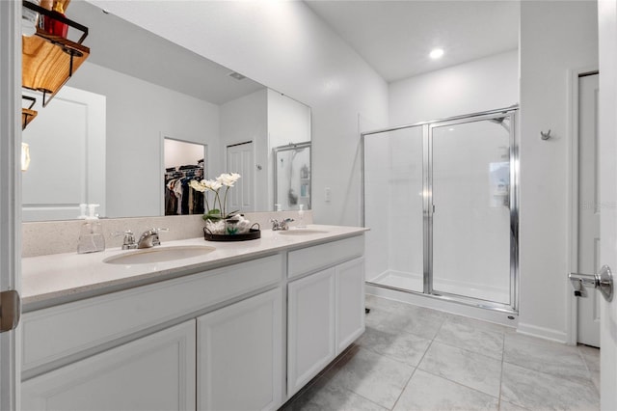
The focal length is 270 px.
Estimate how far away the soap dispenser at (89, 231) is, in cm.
105.0
